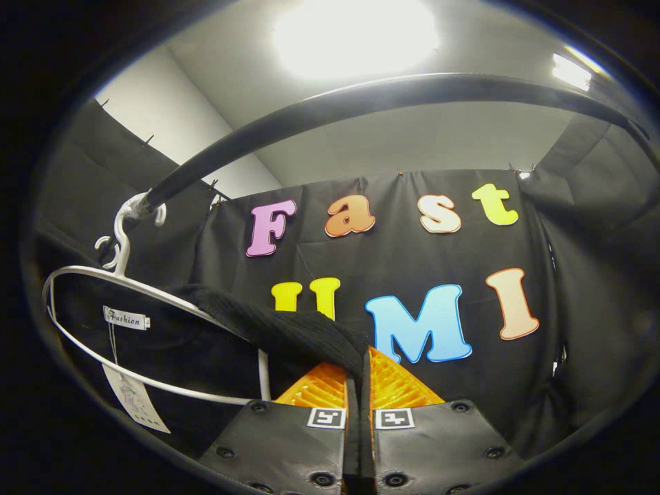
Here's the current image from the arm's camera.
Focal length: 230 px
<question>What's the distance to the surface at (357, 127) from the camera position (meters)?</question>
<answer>1.941 meters.</answer>
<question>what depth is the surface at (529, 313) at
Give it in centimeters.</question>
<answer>48.6 centimeters.</answer>
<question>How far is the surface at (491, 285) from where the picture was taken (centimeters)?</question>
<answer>60.1 centimeters.</answer>
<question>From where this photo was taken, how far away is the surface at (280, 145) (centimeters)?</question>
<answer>221.6 centimeters.</answer>
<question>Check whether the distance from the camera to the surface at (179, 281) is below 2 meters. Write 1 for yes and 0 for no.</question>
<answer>1</answer>
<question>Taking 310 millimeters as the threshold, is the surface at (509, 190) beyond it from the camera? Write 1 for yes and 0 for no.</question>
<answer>1</answer>
